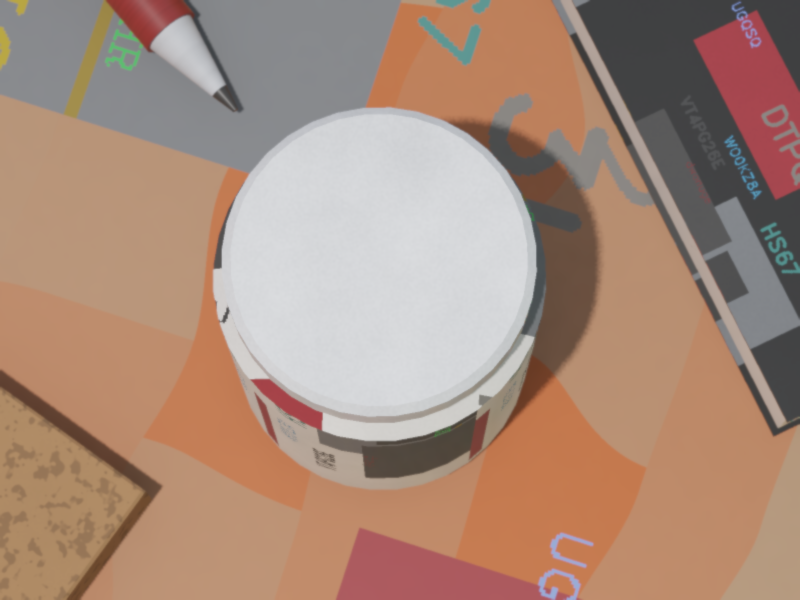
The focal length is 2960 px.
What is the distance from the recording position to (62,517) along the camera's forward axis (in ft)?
2.440

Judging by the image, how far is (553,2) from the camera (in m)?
0.788

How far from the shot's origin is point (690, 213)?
2.461 feet

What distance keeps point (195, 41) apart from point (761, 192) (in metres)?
0.152

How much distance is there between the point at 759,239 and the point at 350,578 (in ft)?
0.446

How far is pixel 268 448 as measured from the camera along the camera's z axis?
2.521 feet

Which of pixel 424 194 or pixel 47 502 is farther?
pixel 47 502

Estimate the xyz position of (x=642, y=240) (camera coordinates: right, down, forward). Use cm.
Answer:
(6.4, -1.6, 77.8)

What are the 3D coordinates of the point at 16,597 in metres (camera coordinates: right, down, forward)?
(-0.096, 0.074, 0.740)

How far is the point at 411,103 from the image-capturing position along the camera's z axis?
2.574 ft

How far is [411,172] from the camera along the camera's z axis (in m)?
0.654

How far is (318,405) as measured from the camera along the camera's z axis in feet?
2.128

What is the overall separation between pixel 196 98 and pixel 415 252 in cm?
15.2

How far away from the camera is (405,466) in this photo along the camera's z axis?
715mm

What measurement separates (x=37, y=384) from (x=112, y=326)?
2.5 cm

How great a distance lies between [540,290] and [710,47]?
0.390 ft

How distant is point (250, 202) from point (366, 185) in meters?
0.026

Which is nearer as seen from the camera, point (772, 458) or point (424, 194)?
point (424, 194)

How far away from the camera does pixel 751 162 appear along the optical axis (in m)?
0.752

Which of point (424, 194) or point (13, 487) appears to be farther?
point (13, 487)

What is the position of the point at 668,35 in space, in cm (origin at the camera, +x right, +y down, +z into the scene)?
(6.9, -6.8, 75.8)
